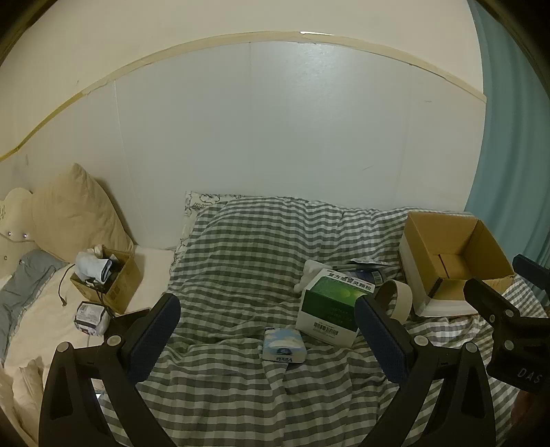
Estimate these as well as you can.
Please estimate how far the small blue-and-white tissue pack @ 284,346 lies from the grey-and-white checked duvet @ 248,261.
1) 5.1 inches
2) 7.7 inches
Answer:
2
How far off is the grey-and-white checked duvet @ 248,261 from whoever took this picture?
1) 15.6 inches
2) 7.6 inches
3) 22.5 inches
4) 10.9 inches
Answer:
1
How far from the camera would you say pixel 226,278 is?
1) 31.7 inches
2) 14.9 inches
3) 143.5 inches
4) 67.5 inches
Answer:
2
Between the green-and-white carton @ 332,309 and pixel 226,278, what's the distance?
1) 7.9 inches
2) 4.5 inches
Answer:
1
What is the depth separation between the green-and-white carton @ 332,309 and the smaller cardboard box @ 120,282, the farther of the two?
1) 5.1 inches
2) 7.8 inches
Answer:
2
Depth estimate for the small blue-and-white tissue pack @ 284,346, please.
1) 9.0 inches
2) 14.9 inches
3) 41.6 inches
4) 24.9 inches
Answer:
1
